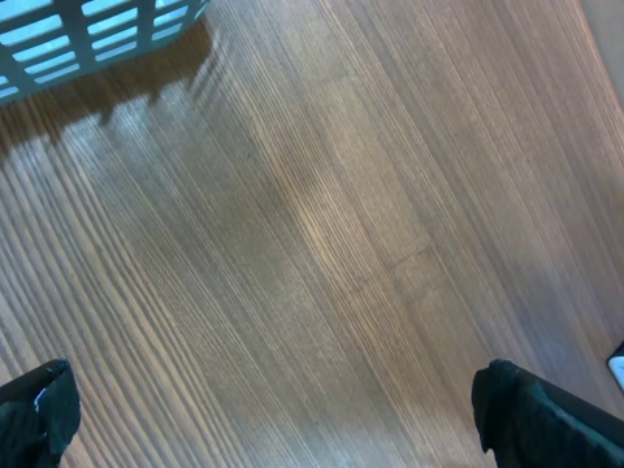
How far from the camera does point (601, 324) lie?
46.1 cm

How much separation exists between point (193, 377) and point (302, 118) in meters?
0.221

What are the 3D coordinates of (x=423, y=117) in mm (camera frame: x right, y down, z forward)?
(100, -105, 390)

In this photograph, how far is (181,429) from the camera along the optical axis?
30.6 centimetres

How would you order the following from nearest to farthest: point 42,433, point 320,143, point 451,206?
point 42,433 → point 320,143 → point 451,206

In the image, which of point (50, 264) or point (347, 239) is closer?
point (50, 264)

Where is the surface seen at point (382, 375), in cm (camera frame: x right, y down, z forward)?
(6.0, 12.1, 36.7)

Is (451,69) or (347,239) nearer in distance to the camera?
(347,239)

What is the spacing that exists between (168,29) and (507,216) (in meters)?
0.342

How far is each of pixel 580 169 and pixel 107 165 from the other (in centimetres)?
45.6

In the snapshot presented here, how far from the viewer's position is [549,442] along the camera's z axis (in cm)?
7.7

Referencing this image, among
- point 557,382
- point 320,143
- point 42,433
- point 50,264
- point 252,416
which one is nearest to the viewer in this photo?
point 42,433

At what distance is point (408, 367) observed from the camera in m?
0.376

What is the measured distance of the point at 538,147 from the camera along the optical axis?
438 mm

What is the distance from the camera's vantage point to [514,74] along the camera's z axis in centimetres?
42.9

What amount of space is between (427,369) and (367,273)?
0.345 feet

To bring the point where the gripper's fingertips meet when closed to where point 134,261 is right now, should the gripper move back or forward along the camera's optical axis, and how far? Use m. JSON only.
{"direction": "forward", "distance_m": 0.203}

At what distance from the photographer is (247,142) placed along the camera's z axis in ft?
1.084

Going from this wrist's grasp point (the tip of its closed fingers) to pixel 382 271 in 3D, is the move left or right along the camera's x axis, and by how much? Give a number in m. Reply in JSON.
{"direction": "right", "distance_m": 0.068}

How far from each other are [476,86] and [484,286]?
0.190 metres

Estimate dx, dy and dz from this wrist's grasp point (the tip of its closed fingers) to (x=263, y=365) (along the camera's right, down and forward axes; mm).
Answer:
(-31, 70, 235)

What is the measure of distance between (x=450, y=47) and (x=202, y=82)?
9.32 inches

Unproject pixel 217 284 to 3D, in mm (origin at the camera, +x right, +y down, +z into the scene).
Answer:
(-73, 38, 319)

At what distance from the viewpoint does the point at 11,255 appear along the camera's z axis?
0.269 meters

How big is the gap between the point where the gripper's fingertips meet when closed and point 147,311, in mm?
235

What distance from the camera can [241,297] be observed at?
0.325 metres

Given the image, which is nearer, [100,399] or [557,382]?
[100,399]
